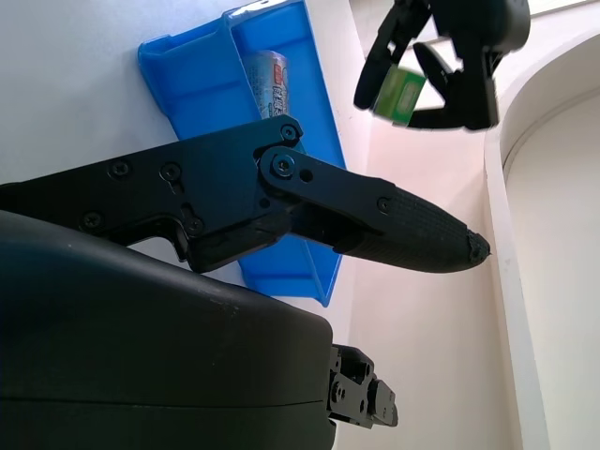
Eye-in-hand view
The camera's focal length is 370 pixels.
Which of the spot at (x=222, y=238) and the spot at (x=213, y=113) is the camera farther from?
(A) the spot at (x=213, y=113) (B) the spot at (x=222, y=238)
Answer: (A) the spot at (x=213, y=113)
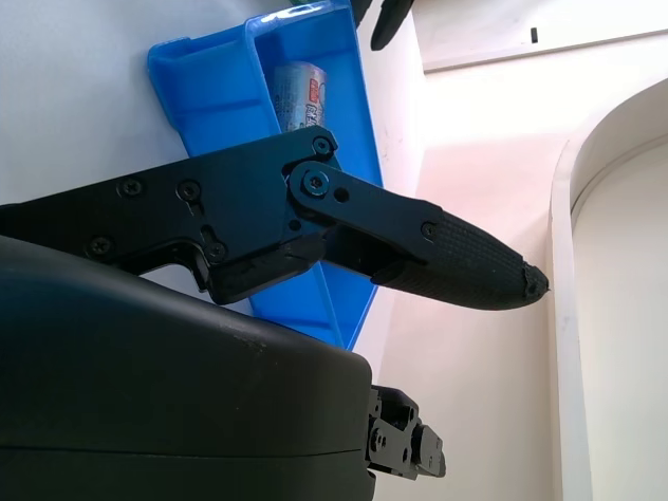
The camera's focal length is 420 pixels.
Which of the spot at (x=84, y=32) and the spot at (x=97, y=242) is the camera farther from?
(A) the spot at (x=97, y=242) (B) the spot at (x=84, y=32)
Answer: (B) the spot at (x=84, y=32)
